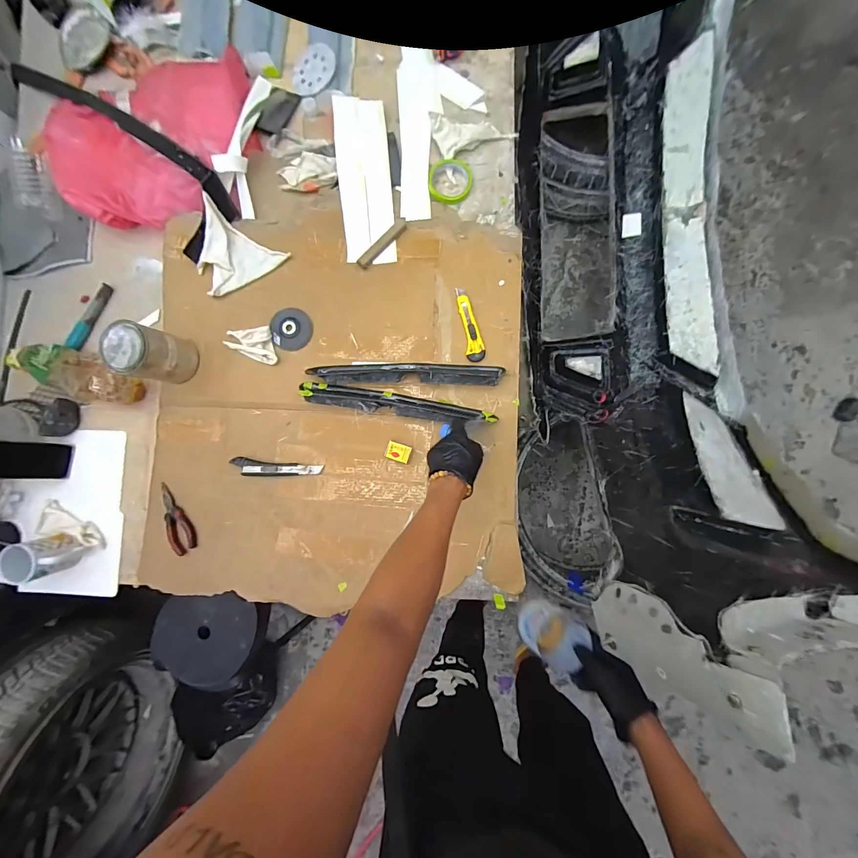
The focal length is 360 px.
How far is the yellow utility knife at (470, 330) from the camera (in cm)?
76.7
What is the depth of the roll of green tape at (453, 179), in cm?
80.2
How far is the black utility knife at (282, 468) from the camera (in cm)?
77.0
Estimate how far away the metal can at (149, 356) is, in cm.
75.0
